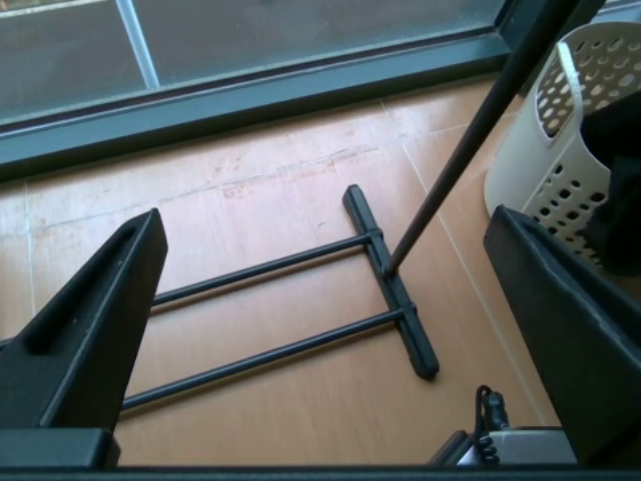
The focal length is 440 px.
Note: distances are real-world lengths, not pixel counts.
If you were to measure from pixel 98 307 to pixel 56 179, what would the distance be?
9.26 inches

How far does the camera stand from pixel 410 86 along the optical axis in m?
0.360

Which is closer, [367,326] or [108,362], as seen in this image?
[108,362]

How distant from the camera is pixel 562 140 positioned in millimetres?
226

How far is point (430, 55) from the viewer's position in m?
0.357

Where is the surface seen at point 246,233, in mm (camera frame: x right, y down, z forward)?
(-52, -5, 302)

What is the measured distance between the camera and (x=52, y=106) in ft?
0.995

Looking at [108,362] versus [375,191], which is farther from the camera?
[375,191]

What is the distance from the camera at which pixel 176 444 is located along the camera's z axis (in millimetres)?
245

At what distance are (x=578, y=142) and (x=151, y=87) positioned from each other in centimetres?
28.2

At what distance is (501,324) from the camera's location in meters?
0.297

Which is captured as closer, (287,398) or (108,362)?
(108,362)

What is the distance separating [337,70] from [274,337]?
213 mm

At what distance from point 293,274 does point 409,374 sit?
9.8 cm

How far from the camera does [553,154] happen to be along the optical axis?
23.6 cm

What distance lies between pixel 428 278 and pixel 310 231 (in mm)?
87

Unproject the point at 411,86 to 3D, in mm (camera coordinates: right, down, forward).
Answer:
(74, -127, 360)

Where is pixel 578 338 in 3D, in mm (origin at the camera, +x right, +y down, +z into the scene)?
(68, 26, 117)

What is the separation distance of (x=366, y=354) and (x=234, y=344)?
84 mm

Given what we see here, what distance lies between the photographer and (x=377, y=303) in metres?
0.293

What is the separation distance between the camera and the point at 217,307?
27.9cm
